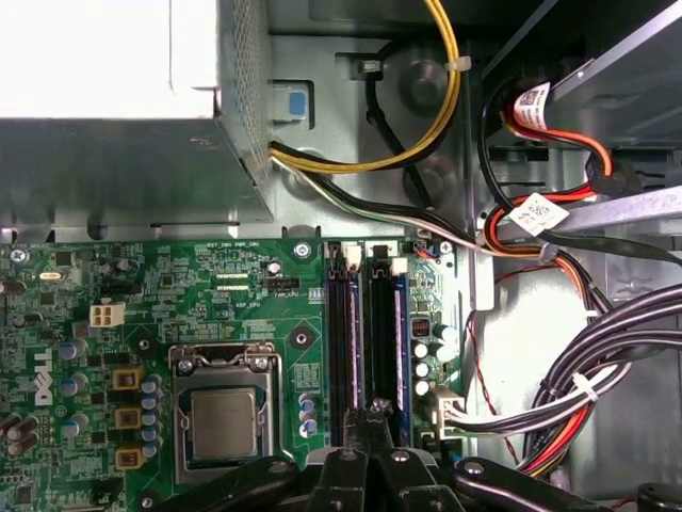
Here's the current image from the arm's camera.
* **the processor grip opening (cm):** 3
* **dist the green motherboard at column 161, row 289 to the processor at column 222, row 424 (cm):** 7
* **distance from camera to the processor (cm):** 20
